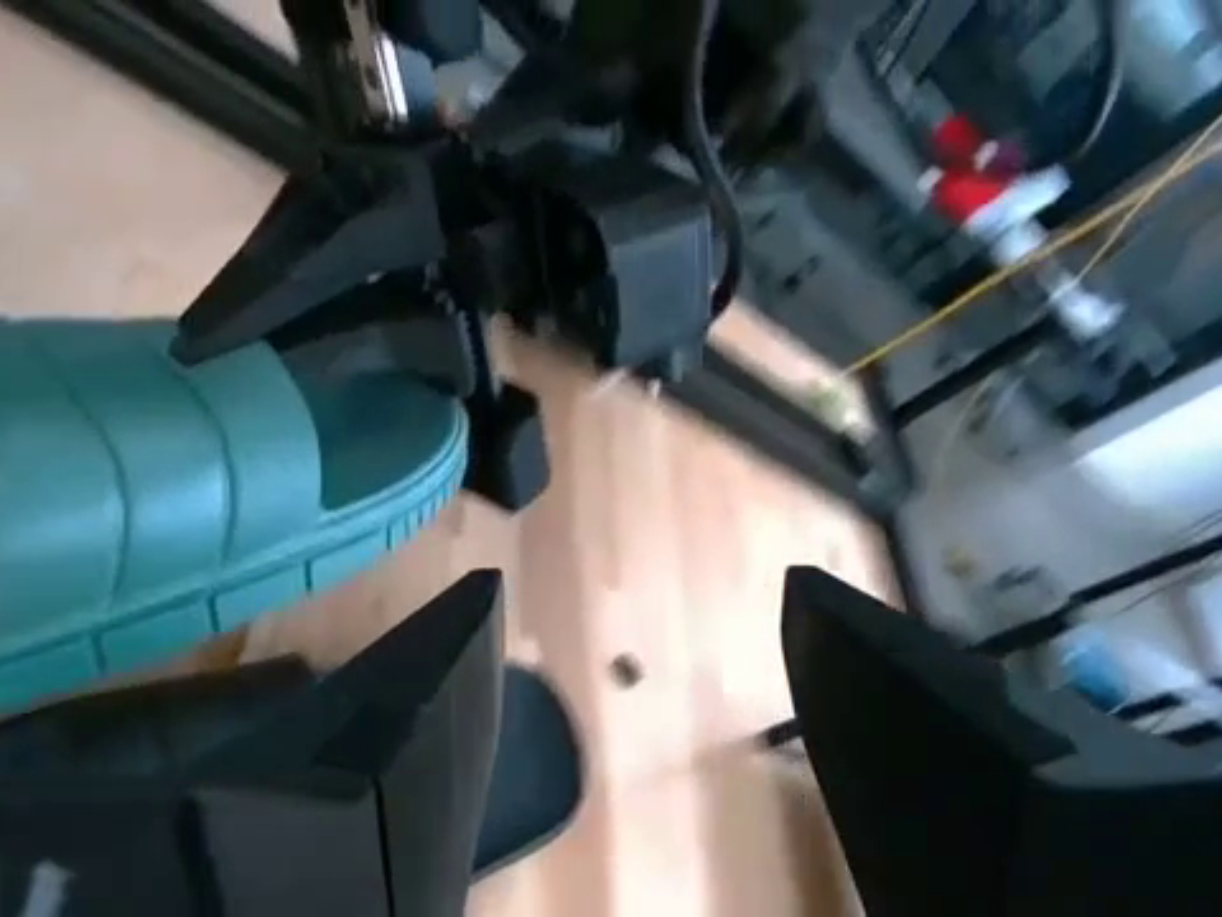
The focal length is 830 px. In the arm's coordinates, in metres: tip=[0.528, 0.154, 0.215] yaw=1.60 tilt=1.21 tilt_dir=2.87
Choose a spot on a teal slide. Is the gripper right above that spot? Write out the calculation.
Teal slide: pixel (80, 485)
Spot straight below the gripper: below the picture
Gap right in the picture ≈ -0.066 m
Gap up in the picture ≈ 0.040 m
Picture right, in the arm's axes = (cos(yaw), sin(yaw)) = (cos(1.60), sin(1.60)) = (-0.029, 1.000)
Picture up, in the arm's axes = (-sin(yaw), cos(yaw)) = (-1.000, -0.029)
Move = gap right × picture right + gap up × picture up = -0.066 × (-0.029, 1.000) + 0.040 × (-1.000, -0.029) = (-0.038, -0.067) m
Target = tip + move = (0.528, 0.154) + (-0.038, -0.067) = (0.490, 0.087) m
Distance to move = √((-0.038)² + (-0.067)²) = 0.077 m
Lined up (within 0.02 m)? 0.077 ≥ 0.02, so no
